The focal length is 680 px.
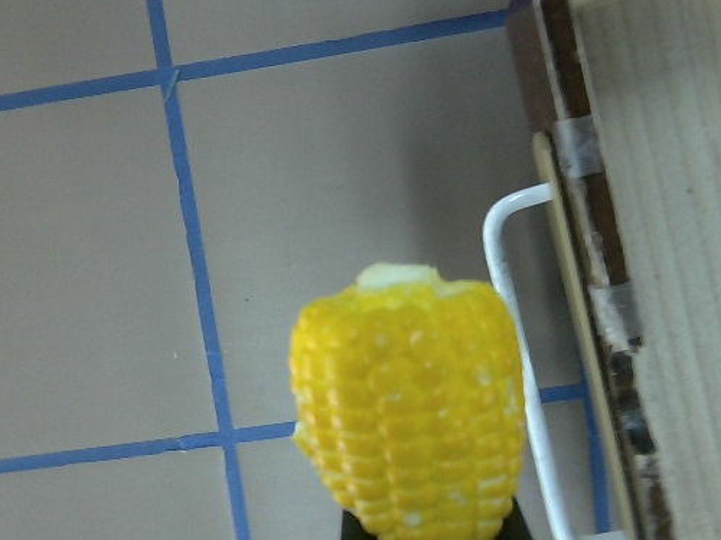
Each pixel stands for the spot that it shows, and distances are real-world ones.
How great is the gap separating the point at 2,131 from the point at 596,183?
14.81 inches

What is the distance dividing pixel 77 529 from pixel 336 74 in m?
0.370

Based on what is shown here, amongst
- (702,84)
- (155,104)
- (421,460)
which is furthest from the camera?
(155,104)

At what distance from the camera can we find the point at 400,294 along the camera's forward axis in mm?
132

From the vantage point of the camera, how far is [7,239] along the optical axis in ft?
1.505

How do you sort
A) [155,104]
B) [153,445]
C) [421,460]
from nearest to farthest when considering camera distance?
[421,460], [155,104], [153,445]

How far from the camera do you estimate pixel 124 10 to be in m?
0.428

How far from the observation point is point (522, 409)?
13.4 centimetres

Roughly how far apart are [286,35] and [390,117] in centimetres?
8.2

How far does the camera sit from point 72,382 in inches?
18.56

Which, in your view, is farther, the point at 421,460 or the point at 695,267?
the point at 695,267

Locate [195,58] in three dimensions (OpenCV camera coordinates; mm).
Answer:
(-104, -133, 429)

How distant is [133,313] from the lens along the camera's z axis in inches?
18.08

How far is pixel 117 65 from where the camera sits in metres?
0.434

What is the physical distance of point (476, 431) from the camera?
12.6 cm

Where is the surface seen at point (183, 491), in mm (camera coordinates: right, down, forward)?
(-125, 157, 479)

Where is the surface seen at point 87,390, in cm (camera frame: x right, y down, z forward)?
(-18.9, 8.4, 47.2)

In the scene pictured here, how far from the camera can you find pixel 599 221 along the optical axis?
0.277 metres

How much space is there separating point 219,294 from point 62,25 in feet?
0.645

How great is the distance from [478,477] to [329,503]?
0.366 meters

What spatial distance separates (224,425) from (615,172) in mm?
306

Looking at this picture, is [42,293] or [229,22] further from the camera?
[42,293]
